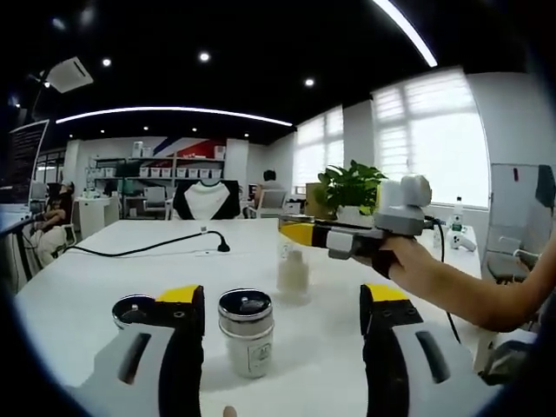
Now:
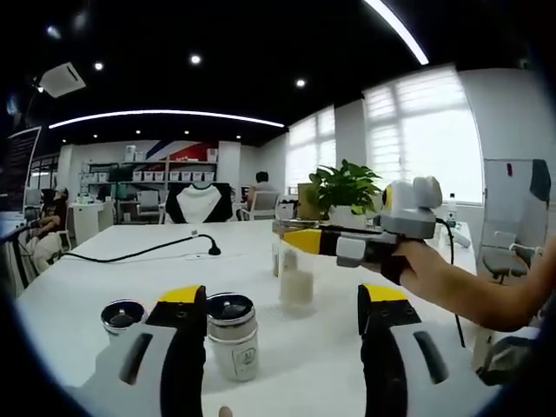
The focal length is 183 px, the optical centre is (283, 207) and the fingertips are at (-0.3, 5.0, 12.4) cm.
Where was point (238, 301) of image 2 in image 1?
[256, 297]
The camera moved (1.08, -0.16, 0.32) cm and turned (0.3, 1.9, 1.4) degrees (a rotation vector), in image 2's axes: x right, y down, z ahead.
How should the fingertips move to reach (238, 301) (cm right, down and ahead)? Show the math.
In image 1: (256, 297)
Lens distortion: too large to triangulate
Depth ≈ 12.9 cm
Right of the camera ≈ -3.6 cm
Down from the camera ≈ 7.6 cm
From the fingertips = (right, down, depth) − fingertips = (-3.6, 7.6, 12.9) − (-0.3, 5.0, 12.4) = (-3.3, 2.6, 0.5) cm
Would the fingertips close on that exact spot? no
